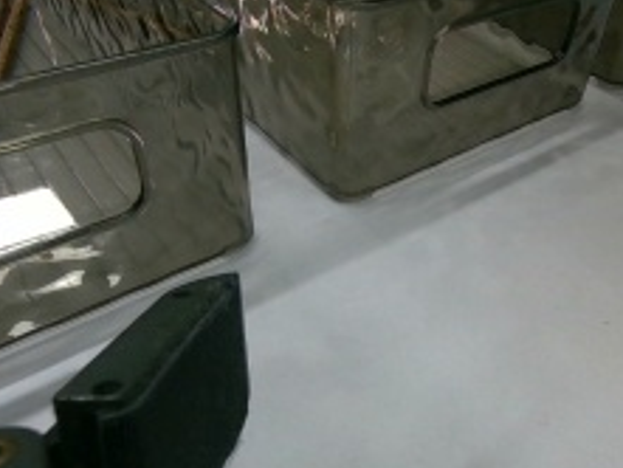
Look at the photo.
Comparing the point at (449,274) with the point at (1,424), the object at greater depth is the point at (449,274).
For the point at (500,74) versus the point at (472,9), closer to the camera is the point at (472,9).
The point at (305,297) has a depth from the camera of eight inches.
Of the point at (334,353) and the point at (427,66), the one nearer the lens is the point at (334,353).
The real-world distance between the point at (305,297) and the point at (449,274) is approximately two inches.
